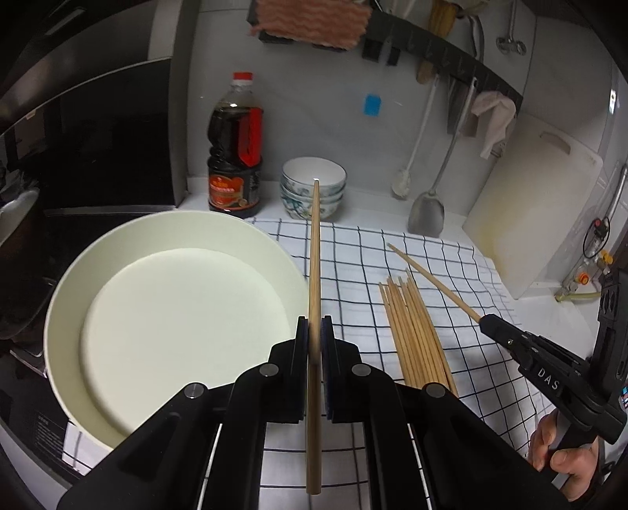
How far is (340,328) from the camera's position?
29.5cm

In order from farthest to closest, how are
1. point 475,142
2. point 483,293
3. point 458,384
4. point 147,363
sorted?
point 475,142 → point 483,293 → point 458,384 → point 147,363

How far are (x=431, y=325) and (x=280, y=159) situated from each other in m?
0.412

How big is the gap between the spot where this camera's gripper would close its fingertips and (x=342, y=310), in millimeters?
191

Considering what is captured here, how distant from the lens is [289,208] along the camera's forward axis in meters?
0.419

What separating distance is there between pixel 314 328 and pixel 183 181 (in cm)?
45.7

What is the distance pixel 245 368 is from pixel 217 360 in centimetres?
2.9

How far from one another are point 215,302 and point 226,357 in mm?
71

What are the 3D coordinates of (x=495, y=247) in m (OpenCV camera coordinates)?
(0.448, -0.037, 0.471)

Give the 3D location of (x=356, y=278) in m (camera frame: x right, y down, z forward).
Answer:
(0.064, 0.024, 0.365)

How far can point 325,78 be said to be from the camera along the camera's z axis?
0.348m

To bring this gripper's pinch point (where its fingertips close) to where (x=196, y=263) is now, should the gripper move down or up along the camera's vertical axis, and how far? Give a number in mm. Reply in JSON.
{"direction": "up", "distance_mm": 34}

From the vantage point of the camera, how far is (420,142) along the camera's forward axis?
0.433 meters

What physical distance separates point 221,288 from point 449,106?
0.525 meters

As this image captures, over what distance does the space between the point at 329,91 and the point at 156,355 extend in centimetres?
48.7

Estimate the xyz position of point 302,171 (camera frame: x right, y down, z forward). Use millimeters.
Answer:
(-21, -164, 410)

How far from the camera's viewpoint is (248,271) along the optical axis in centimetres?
30.0

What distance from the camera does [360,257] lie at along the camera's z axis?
399 millimetres

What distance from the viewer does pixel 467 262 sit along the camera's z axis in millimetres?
446

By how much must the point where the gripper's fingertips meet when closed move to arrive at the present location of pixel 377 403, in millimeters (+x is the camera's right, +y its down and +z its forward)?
(19, 8, -69)

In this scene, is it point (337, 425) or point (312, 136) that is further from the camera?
point (312, 136)

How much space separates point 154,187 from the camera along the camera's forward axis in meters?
0.372

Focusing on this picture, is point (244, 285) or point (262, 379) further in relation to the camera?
point (244, 285)

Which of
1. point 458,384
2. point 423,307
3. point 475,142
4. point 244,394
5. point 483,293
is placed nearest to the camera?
point 244,394

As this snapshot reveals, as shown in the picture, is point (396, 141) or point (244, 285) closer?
point (244, 285)

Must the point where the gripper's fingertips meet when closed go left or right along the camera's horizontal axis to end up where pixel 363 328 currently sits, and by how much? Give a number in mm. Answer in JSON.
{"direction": "right", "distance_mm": 64}

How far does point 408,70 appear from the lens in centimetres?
33.0
